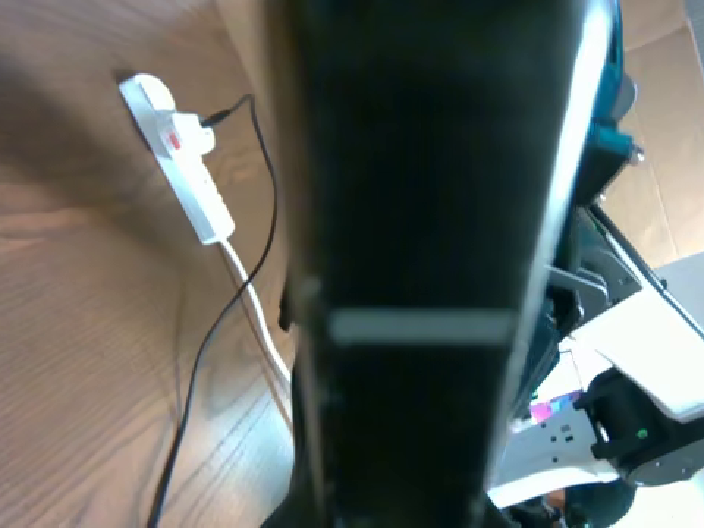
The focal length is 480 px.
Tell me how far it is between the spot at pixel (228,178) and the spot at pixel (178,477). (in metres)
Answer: It's about 0.436m.
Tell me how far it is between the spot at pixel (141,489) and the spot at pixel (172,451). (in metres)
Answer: It's about 0.046m.
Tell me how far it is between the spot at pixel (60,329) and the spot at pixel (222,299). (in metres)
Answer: It's about 0.226m.
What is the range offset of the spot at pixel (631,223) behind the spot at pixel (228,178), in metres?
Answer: Something like 0.144m.
